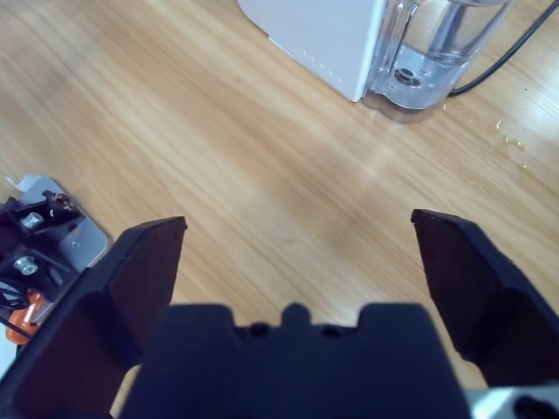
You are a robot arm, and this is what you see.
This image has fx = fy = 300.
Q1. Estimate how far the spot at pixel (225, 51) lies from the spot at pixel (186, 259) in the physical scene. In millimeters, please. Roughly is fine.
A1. 233

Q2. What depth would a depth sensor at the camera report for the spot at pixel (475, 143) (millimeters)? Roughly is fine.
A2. 298

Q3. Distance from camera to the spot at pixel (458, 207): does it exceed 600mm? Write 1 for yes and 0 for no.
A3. 0

